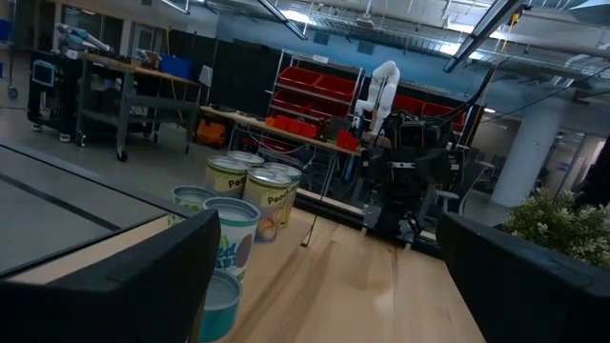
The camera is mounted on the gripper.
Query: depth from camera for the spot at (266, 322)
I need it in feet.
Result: 1.2
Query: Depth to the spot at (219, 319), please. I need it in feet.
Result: 0.9
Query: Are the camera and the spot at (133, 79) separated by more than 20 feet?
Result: Nope
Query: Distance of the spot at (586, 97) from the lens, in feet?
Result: 13.3
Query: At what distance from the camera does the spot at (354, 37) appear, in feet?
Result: 15.5
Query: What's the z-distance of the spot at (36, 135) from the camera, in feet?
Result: 10.3
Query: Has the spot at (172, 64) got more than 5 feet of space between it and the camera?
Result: Yep
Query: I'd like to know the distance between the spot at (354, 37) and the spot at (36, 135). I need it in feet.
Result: 13.8
